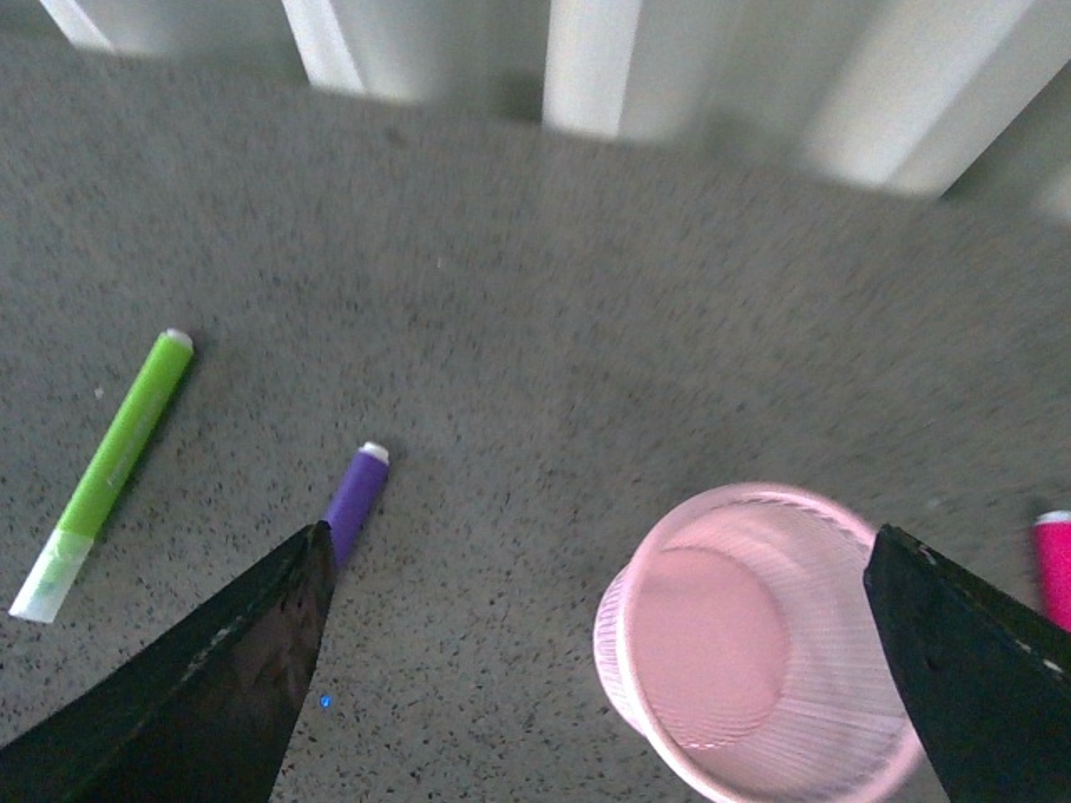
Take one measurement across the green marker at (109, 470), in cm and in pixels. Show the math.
Physical size ≈ 13.8 cm
Edge pixels: (28, 620), (184, 334)
Size in the image = √((184 − 28)² + (620 − 334)²) = 326 px
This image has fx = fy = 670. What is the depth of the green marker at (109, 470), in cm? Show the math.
Distance = focal length × physical size ÷ size in the image = 670 × 13.8 ÷ 326 = 28.4 cm
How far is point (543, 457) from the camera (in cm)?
31.6
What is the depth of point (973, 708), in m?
0.079
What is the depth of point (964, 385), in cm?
34.7
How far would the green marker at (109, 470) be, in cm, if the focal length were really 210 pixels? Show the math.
Distance = focal length × physical size ÷ size in the image = 210 × 13.8 ÷ 326 = 8.9 cm
